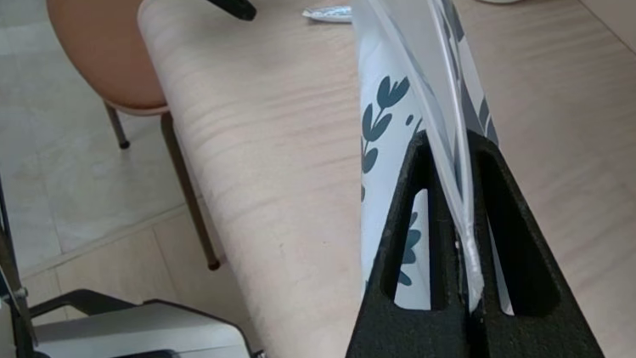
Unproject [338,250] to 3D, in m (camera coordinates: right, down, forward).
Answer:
(0.015, 0.045, 0.350)

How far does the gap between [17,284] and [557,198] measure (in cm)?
50.8

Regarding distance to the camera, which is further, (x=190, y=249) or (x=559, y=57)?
(x=190, y=249)

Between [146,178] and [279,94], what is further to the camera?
[146,178]

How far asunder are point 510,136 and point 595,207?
0.260ft

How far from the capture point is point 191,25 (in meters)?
0.478

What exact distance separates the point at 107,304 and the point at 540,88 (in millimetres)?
775

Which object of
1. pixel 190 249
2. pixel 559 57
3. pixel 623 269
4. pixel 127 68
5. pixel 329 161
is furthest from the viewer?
pixel 190 249

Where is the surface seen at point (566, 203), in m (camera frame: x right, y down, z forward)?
(0.171, 0.017, 0.355)

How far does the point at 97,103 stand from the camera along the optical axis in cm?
153.9

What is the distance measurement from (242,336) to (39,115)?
0.988m

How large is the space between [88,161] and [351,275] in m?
1.234

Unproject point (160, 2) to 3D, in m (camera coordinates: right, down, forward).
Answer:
(-0.133, -0.154, 0.500)

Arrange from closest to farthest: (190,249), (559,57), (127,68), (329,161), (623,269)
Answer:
(623,269), (329,161), (559,57), (127,68), (190,249)

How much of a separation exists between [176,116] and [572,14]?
13.68 inches

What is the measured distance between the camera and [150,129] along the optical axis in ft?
4.809

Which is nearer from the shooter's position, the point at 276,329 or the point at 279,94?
the point at 276,329

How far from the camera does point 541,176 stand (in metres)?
0.368

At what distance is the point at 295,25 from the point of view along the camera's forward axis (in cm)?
46.4

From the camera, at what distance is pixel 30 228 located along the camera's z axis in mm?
1345

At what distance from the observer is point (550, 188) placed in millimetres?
362

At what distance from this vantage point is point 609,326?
30.8cm

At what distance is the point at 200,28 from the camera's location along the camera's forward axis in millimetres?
474
